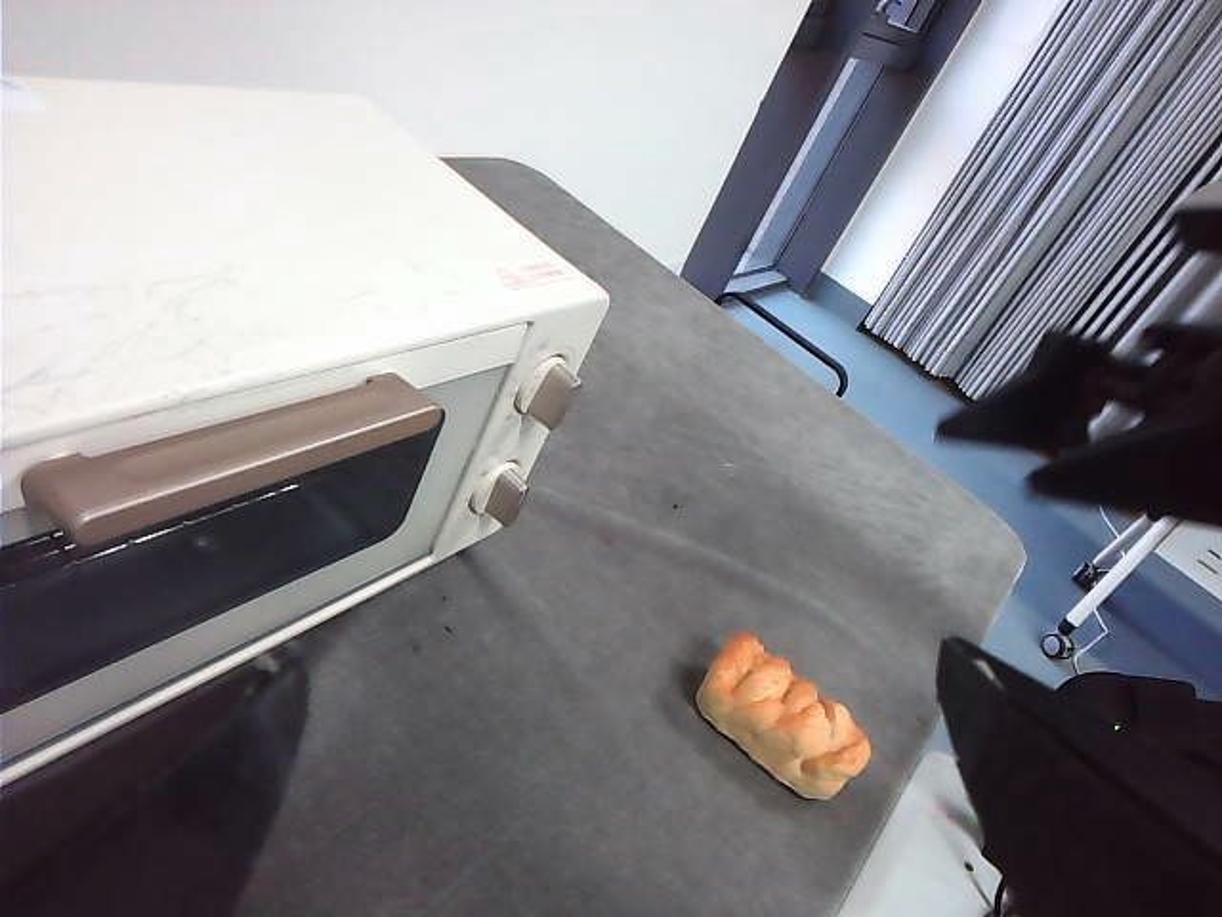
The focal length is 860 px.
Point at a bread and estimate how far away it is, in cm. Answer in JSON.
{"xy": [783, 717], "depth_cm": 51.0}
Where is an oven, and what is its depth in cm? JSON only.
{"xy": [249, 325], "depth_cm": 29.9}
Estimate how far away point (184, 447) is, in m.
0.262
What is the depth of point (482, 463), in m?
0.465
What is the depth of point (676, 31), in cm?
123.2
